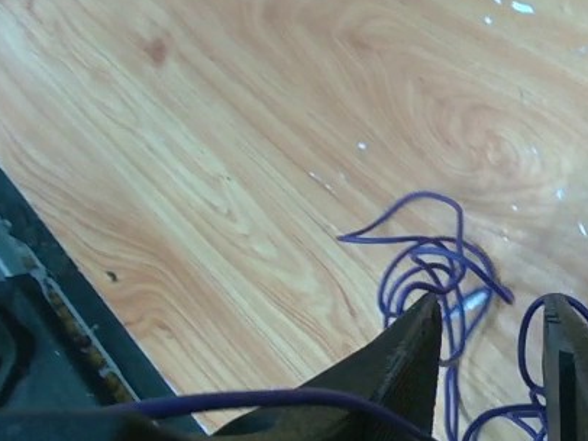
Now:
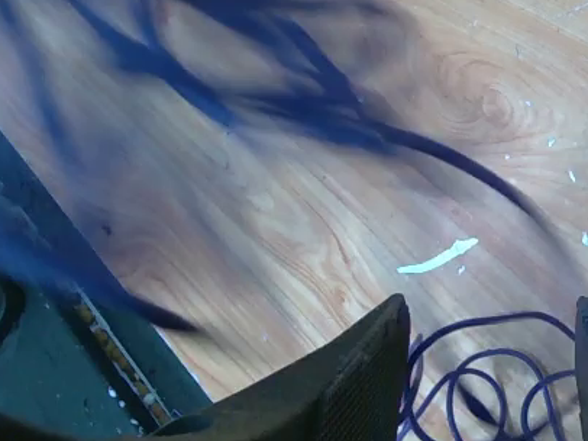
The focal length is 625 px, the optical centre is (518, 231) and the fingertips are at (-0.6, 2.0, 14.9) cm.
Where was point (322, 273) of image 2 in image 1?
[328, 326]
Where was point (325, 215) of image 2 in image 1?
[329, 266]
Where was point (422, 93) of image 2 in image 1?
[423, 139]
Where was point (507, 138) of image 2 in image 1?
[514, 188]
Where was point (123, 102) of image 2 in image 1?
[124, 144]
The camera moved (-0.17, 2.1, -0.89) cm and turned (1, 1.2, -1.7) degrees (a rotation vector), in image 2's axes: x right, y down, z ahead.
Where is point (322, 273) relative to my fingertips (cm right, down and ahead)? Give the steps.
Same point in image 1: (328, 326)
Lens distortion: small
Without the rotation = (328, 326) rotated by (-1, -1.2, 1.7) degrees = (310, 332)
Disparity in y = 332 − 273 = 59 px
Pixels from centre = 332 − 231 = 101 px
Depth = (focal length × move down − pixels from centre × move ahead) ÷ disparity = (625 × 2.1 − 101 × (-0.89)) ÷ 59 = (1312.5 − (-89.89)) ÷ 59 = 1402.39 ÷ 59 = 23.8 cm
Right of the camera = (x − centre x) × depth ÷ focal length = (322 − 518) × 23.8 ÷ 625 = -7.5 cm
Down from the camera = (y − centre y) × depth ÷ focal length = (273 − 231) × 23.8 ÷ 625 = 1.6 cm
Offset = (right, down, depth) − fingertips = (-7.5, 1.6, 23.8) − (-0.6, 2.0, 14.9) = (-6.9, -0.4, 8.9) cm
Between the fingers? no
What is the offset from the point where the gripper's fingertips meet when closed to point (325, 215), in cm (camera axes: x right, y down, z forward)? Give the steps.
Same point in image 1: (329, 266)
Lens distortion: small
Without the rotation = (329, 266) rotated by (-1, -1.2, 1.7) degrees = (313, 271)
Disparity in y = 271 − 215 = 56 px
Pixels from centre = 271 − 231 = 40 px
Depth = (focal length × move down − pixels from centre × move ahead) ÷ disparity = (625 × 2.1 − 40 × (-0.89)) ÷ 56 = (1312.5 − (-35.6)) ÷ 56 = 1348.1 ÷ 56 = 24.1 cm
Right of the camera = (x − centre x) × depth ÷ focal length = (325 − 518) × 24.1 ÷ 625 = -7.4 cm
Down from the camera = (y − centre y) × depth ÷ focal length = (215 − 231) × 24.1 ÷ 625 = -0.6 cm
Offset = (right, down, depth) − fingertips = (-7.4, -0.6, 24.1) − (-0.6, 2.0, 14.9) = (-6.8, -2.6, 9.2) cm
Between the fingers? no
